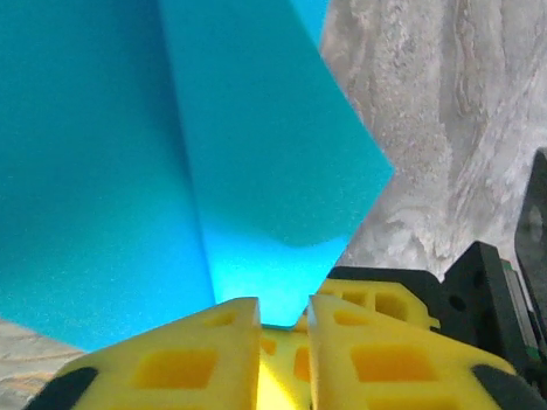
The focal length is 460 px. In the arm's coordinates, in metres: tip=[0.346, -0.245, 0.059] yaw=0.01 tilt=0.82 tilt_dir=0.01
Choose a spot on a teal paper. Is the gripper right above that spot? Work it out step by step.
Teal paper: at (110, 182)
Spot straight below the gripper: (170, 241)
Offset right in the picture ≈ -0.013 m
Offset up in the picture ≈ 0.023 m
Picture right, in the arm's axes = (cos(yaw), sin(yaw)) = (cos(0.01), sin(0.01)) = (1.000, 0.010)
Picture up, in the arm's axes = (-sin(yaw), cos(yaw)) = (-0.010, 1.000)
Move = offset right × picture right + offset up × picture up = -0.013 × (1.000, 0.010) + 0.023 × (-0.010, 1.000) = (-0.013, 0.023) m
New position = tip + move = (0.346, -0.245) + (-0.013, 0.023) = (0.333, -0.222) m
Length of the move = √((-0.013)² + 0.023²) = 0.026 m
Lined up (within 0.02 m)? 0.026 ≥ 0.02, so no
